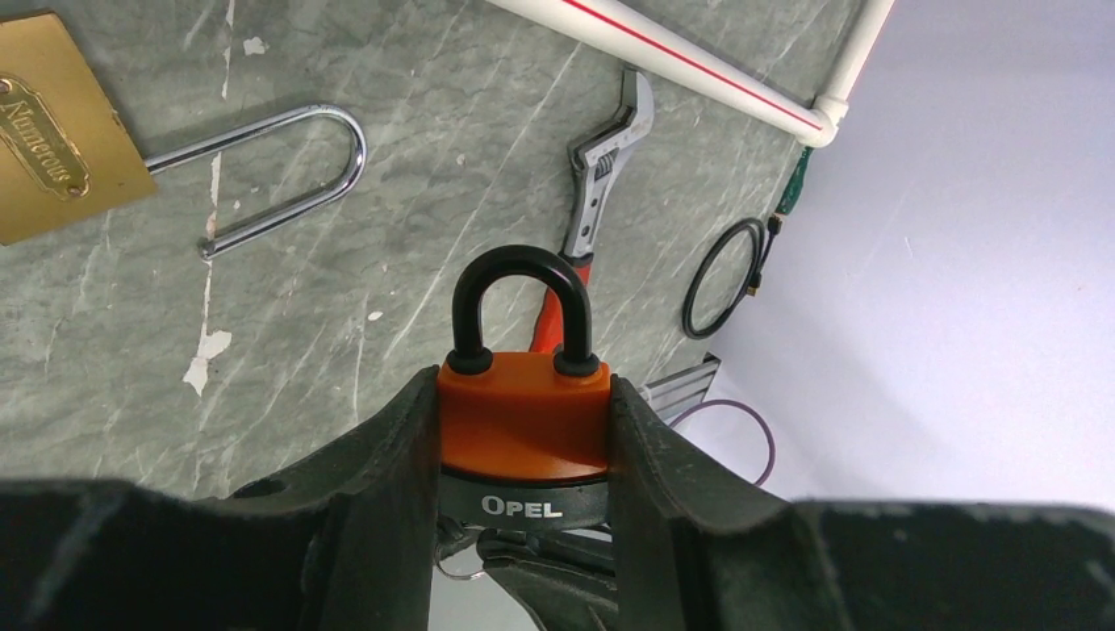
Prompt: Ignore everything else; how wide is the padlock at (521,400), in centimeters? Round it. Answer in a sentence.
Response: Width-wise, the padlock at (521,400) comes in at 4 cm.

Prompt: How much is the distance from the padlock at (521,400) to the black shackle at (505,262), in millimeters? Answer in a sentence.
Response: A string stretched from the padlock at (521,400) to the black shackle at (505,262) would measure 32 mm.

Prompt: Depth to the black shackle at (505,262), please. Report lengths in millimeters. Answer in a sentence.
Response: The camera is separated from the black shackle at (505,262) by 125 mm.

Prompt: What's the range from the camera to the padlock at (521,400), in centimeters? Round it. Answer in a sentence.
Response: Along the camera's viewing axis, the padlock at (521,400) is 13 cm out.

